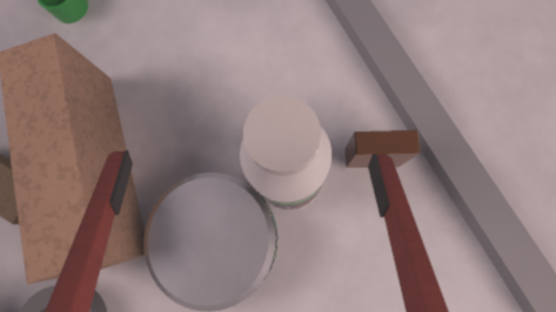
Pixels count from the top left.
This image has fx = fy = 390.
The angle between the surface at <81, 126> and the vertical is 0 deg.
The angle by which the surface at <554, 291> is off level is 0 deg.
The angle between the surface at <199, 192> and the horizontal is 0 deg.
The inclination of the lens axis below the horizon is 79 deg.
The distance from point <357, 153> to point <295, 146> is 9.4cm.
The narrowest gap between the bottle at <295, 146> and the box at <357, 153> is 1.9cm.
